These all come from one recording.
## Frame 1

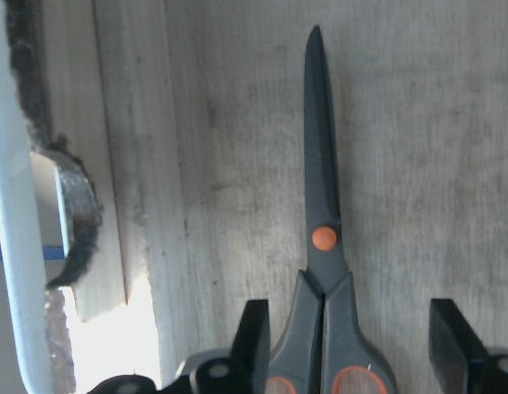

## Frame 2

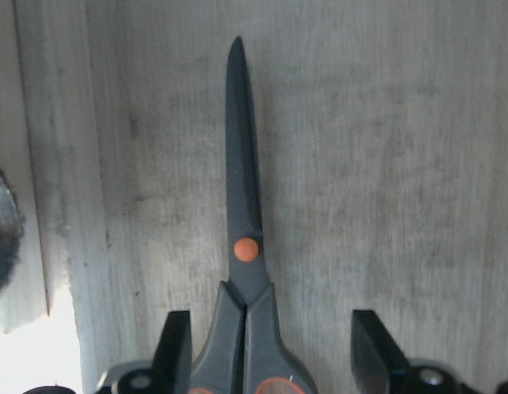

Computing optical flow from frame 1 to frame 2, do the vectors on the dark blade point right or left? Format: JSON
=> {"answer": "left"}
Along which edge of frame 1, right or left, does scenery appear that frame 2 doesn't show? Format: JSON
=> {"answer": "left"}
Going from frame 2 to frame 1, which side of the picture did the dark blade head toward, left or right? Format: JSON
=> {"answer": "right"}
